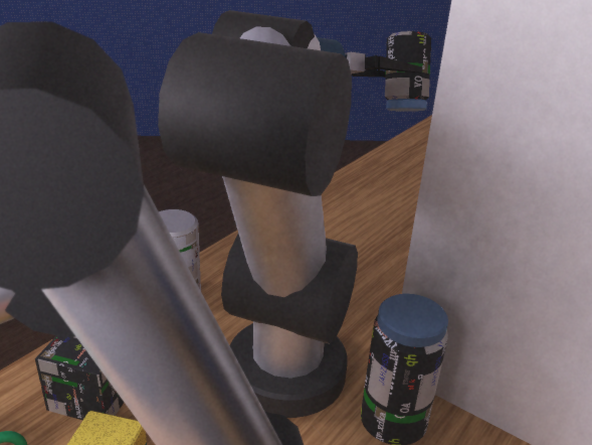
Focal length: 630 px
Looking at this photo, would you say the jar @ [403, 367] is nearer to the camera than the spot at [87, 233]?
Nope
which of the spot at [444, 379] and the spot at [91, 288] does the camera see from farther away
The spot at [444, 379]
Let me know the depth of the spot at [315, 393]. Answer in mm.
~673 millimetres
